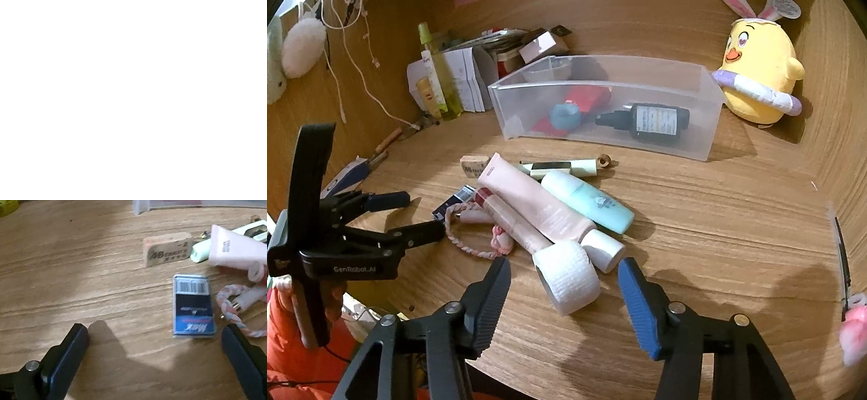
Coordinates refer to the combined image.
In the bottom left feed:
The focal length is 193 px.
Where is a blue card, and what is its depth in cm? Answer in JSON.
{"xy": [193, 307], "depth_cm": 12.7}
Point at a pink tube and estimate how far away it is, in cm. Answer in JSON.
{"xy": [250, 257], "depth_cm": 13.7}
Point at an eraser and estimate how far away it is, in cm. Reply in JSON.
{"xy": [167, 253], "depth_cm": 15.4}
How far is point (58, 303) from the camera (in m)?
0.134
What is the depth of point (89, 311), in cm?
13.1
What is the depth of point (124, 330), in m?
0.123
